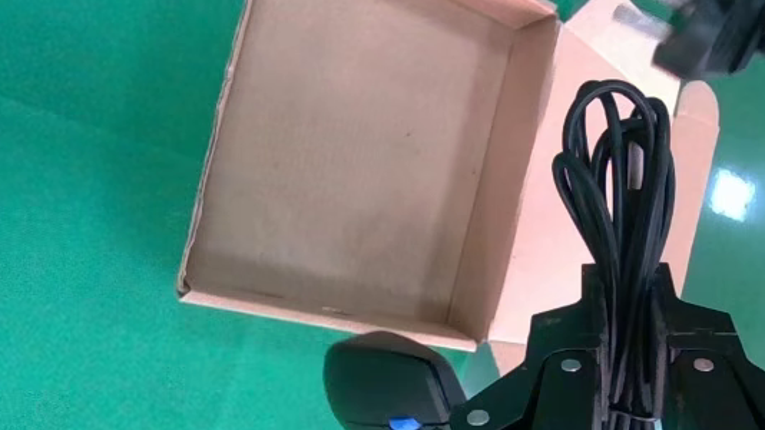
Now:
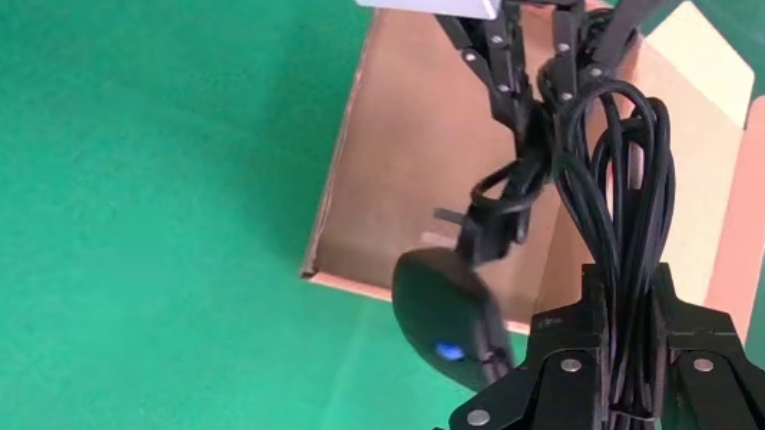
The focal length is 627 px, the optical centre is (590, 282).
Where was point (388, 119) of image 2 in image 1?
[278, 112]
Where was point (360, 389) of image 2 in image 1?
[257, 403]
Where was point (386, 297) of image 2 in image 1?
[279, 315]
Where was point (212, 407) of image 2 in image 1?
out of view
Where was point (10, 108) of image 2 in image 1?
out of view
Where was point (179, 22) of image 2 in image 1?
[11, 0]
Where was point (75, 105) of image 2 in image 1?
out of view
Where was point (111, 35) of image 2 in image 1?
out of view
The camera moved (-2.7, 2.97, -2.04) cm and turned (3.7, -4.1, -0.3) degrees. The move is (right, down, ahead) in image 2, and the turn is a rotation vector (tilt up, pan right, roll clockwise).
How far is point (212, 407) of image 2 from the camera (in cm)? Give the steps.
Same point in image 1: out of view, so can't triangulate
Estimated depth ~ 37.9 cm
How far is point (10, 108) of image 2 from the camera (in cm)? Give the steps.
Same point in image 1: out of view, so can't triangulate
Estimated depth ~ 32.5 cm
